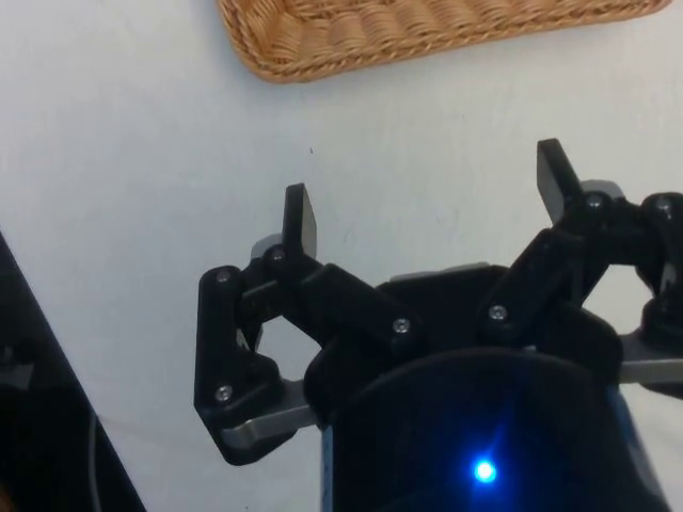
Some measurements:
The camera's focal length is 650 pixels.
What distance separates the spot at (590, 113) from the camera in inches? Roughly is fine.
20 inches
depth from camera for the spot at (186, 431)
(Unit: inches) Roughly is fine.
28 inches
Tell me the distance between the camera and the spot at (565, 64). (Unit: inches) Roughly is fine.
19 inches
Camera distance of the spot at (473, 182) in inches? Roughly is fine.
22 inches
